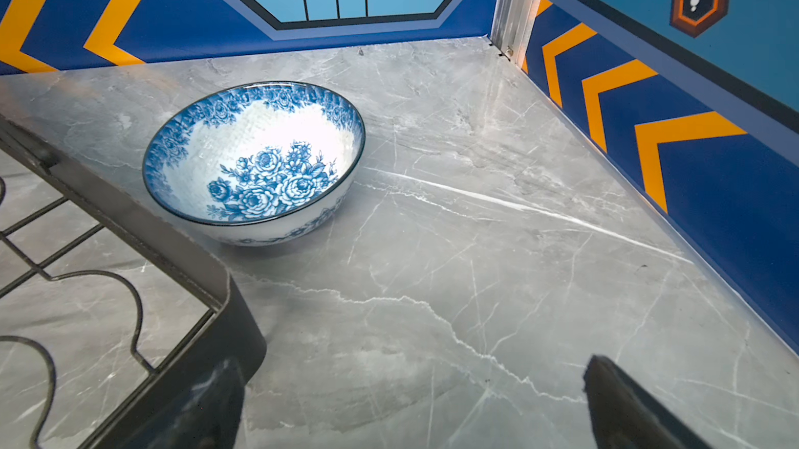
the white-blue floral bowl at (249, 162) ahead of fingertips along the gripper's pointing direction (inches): 6.4
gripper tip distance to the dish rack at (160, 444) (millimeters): 55
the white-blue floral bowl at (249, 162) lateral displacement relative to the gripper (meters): left 0.114
